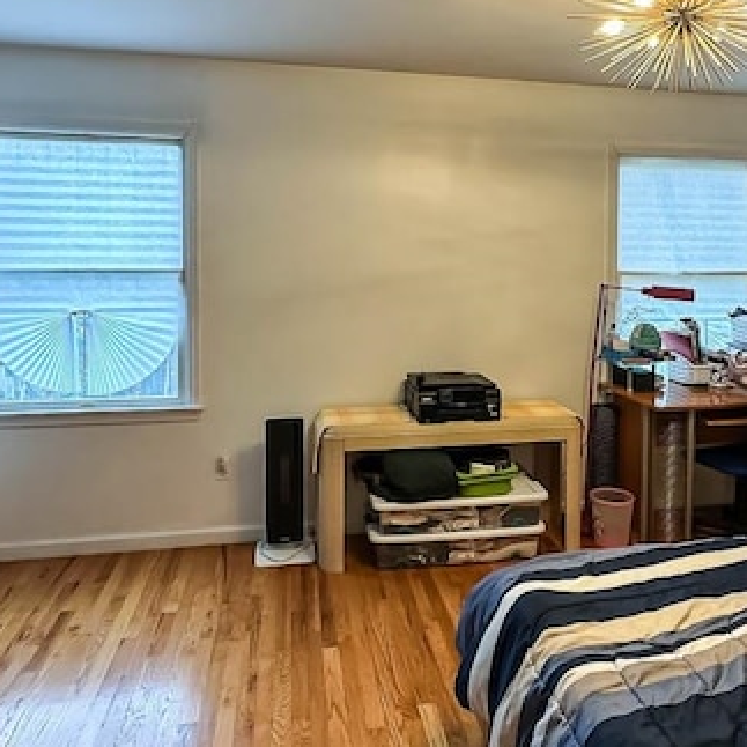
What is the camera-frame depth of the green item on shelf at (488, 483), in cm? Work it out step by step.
Edges: (458, 483), (517, 475)
Physical size across the view ≈ 29.2 cm
Size in the image = √((517 - 458)² + (483 - 475)²) = 60 px
Focal length ≈ 840 px
Distance = focal length × physical size / size in the image = 840 × 29.2 / 60 = 408.8 cm
